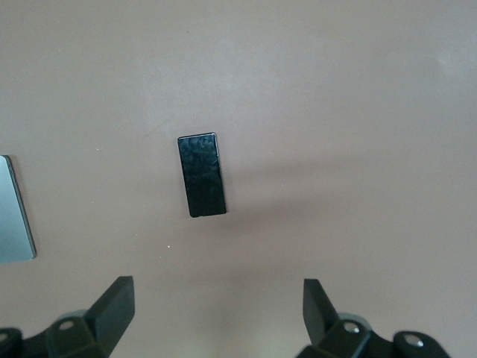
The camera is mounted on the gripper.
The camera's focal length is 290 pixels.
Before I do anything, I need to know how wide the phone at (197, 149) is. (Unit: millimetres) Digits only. 69
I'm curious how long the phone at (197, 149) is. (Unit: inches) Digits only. 6.1
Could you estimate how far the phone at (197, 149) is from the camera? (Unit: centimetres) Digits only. 54.4
